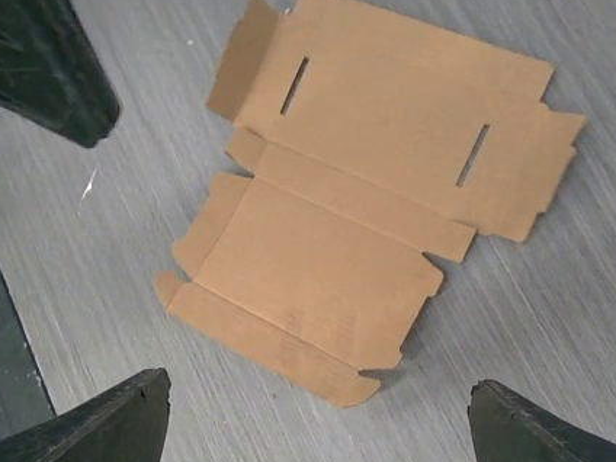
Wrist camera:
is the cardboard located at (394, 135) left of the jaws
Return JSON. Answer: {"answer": false}
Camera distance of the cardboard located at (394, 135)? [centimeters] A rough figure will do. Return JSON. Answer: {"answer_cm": 35}
